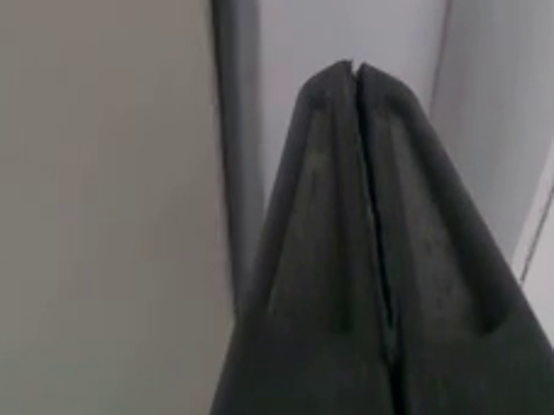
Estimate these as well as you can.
Does point (533, 235) fall at a range of less than 1000 mm from the camera?
Yes.
Guess how far point (550, 259) is from the lens. (in mm) Digits only.
561
Point (145, 223) is it farther from camera than point (93, 37)?
Yes.
Determine the additional camera distance of point (401, 30) over point (35, 247). (in mm) Digits only.
215
Measure the straight-line distance from point (425, 13) to point (533, 235). (in mm) Digits only.
296
Point (425, 13) — depth? (in mm) Digits only.
751
